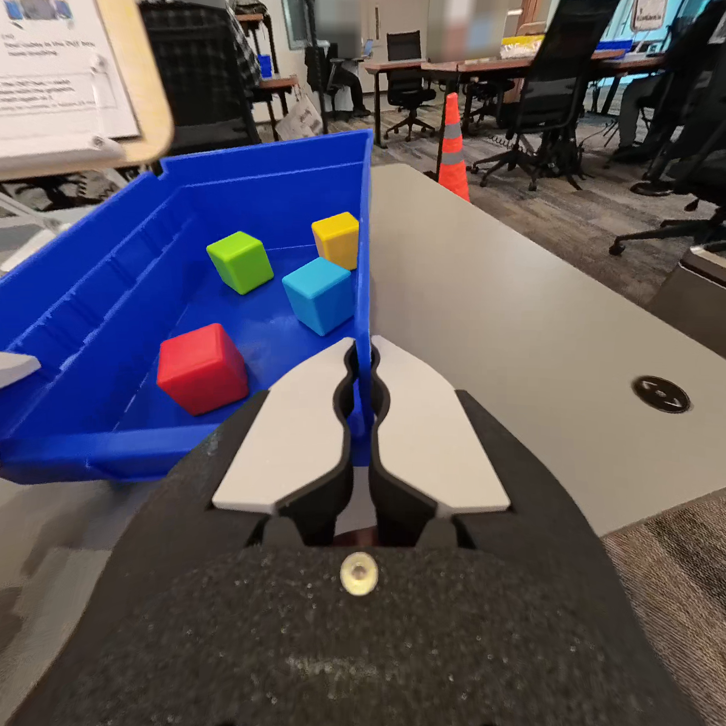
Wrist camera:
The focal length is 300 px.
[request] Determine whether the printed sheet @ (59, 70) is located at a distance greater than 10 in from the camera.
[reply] yes
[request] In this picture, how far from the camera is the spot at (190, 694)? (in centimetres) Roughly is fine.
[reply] approximately 4 cm
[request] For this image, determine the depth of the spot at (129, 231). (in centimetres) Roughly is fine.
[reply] approximately 26 cm
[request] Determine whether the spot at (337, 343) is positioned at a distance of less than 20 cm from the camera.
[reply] yes
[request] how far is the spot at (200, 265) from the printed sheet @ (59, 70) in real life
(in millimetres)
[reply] approximately 253 mm
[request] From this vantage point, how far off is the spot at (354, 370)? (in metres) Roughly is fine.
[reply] approximately 0.12 m
